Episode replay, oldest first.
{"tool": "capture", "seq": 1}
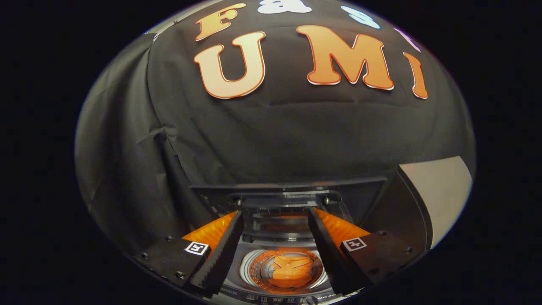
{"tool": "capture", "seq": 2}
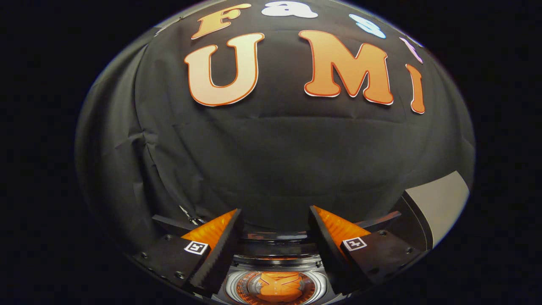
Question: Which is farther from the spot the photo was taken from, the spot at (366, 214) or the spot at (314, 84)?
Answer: The spot at (366, 214).

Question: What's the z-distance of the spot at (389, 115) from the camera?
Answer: 388 mm.

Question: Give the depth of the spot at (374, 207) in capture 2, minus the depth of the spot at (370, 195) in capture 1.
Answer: 435 mm.

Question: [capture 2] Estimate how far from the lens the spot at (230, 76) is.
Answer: 381 mm.

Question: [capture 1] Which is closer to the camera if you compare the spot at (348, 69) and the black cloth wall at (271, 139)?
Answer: The spot at (348, 69).

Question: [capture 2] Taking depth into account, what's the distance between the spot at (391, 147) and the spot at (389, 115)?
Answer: 165 mm.

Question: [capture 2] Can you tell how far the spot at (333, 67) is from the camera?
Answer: 332 mm.

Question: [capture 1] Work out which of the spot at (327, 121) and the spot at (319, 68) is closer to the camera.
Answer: The spot at (319, 68).

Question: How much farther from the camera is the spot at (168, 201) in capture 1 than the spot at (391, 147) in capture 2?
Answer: 82 mm.

